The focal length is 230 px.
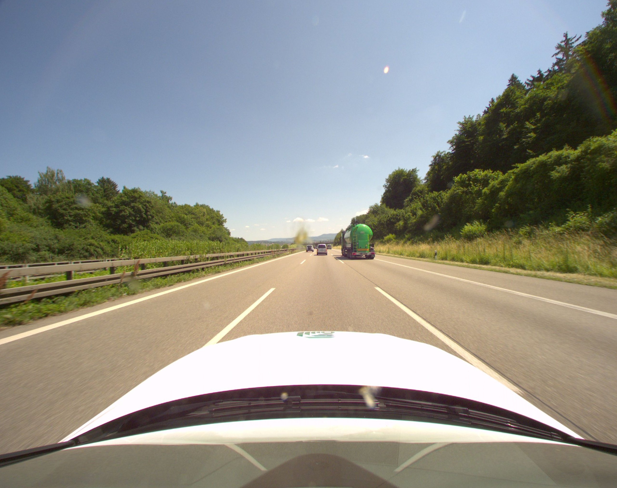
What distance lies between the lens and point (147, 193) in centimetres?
6285

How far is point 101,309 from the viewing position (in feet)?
19.9

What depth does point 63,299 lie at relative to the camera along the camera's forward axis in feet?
20.5

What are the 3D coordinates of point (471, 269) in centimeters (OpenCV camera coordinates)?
(927, 143, 1307)

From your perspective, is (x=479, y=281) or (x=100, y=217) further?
(x=100, y=217)

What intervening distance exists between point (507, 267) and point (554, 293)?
785 centimetres

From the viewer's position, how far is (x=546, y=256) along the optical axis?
1225cm

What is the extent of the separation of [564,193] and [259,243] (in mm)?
30979

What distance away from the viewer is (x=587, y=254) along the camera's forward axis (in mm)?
10923

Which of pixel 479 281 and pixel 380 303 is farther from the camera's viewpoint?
pixel 479 281

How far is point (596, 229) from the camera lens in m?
11.7

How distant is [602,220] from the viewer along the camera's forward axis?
38.2 feet

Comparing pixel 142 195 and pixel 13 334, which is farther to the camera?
pixel 142 195

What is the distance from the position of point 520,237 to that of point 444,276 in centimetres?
991

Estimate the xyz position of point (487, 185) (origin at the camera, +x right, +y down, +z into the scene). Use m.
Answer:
(19.06, -6.13, 24.40)

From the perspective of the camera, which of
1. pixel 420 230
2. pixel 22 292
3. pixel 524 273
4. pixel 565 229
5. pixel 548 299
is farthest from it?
pixel 420 230

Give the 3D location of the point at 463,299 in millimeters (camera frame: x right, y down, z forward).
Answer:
(4119, 1461, 6118)

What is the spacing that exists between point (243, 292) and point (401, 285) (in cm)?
561

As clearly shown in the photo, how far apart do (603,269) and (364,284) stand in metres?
10.0

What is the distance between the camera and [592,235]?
11.8 metres

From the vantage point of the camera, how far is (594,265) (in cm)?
982

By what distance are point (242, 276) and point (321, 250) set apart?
25053mm

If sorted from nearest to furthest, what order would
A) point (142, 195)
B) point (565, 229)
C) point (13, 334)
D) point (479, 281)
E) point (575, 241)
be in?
point (13, 334) → point (479, 281) → point (575, 241) → point (565, 229) → point (142, 195)
